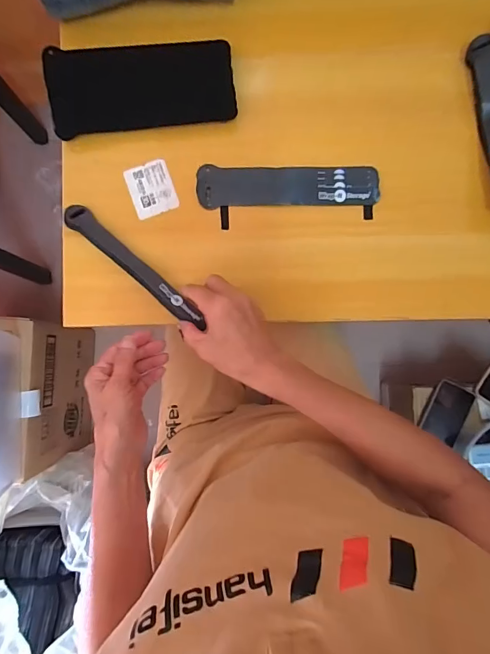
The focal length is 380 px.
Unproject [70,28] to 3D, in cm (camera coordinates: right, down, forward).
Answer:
(-20.5, -34.9, 45.7)

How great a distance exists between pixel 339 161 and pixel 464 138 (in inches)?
5.60

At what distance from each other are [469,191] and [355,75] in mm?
194

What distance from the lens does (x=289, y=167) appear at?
44.3 centimetres

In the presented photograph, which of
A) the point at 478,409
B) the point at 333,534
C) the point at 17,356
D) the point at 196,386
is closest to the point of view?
the point at 333,534

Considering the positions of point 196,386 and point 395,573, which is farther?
point 196,386

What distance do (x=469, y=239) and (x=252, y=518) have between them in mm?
373

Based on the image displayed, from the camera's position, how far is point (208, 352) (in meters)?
0.353

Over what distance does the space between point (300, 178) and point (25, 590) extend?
0.788 m

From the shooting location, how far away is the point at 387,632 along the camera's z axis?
0.178 m

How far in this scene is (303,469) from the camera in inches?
12.75

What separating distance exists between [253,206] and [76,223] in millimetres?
196

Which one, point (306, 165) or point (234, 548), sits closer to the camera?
point (234, 548)

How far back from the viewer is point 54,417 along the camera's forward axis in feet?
2.333

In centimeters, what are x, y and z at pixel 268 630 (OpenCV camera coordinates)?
(1.2, 16.1, 19.2)

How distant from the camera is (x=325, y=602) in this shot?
199 millimetres

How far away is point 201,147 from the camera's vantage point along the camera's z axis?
1.451 ft

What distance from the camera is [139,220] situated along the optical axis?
42.9 cm

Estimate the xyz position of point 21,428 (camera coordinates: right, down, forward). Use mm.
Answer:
(-379, 171, 617)

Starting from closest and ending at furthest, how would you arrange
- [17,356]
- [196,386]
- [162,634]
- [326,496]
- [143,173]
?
[162,634] < [326,496] < [143,173] < [196,386] < [17,356]

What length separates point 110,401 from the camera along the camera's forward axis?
34.6 centimetres

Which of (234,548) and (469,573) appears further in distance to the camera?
(234,548)
